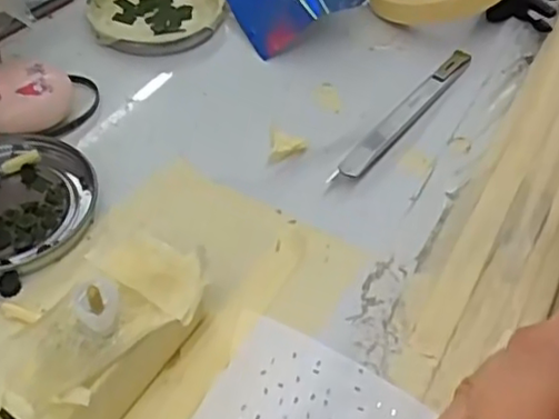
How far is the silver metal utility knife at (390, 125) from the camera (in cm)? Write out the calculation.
Edge pixels: (329, 183), (466, 52)
Real size parallel to the image plane ≈ 10.1 cm
Size in the image = √((466 - 329)² + (183 - 52)²) = 190 px
Focal length ≈ 700 px
Distance = focal length · real size / size in the image = 700 · 10.1 / 190 = 37.2 cm
